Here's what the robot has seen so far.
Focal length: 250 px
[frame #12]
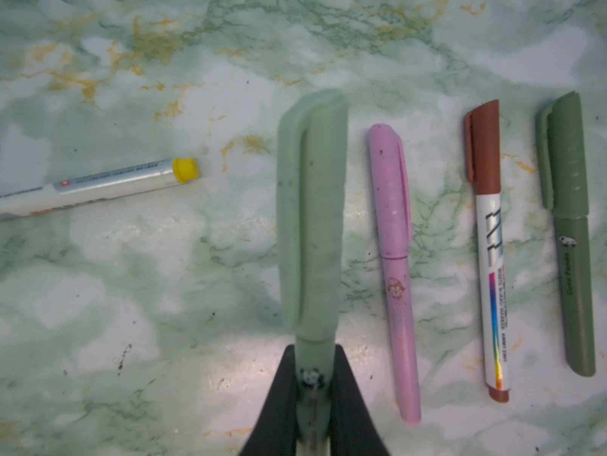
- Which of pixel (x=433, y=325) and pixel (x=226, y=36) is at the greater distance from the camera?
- Pixel (x=433, y=325).
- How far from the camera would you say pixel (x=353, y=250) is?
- Roughly 12.4 centimetres from the viewpoint.
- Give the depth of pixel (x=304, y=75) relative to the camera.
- Around 11.3 centimetres.
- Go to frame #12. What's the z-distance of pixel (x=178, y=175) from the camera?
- Maybe 10.5 centimetres.
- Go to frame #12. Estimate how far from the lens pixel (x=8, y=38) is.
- It's about 10.3 centimetres away.
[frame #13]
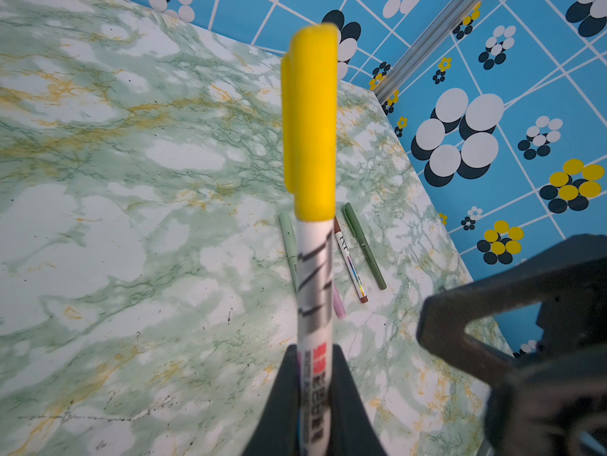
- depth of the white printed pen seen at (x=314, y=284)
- Roughly 6.3 centimetres from the viewpoint.
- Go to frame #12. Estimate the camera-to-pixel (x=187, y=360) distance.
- 12.3 centimetres from the camera.
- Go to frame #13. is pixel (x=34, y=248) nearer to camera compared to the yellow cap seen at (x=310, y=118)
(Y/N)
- N
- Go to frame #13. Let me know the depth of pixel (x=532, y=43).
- It's roughly 51.2 centimetres from the lens.
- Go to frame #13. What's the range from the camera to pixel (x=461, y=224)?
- About 62.5 centimetres.
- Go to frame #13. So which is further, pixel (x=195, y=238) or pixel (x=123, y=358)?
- Pixel (x=195, y=238) is deeper.
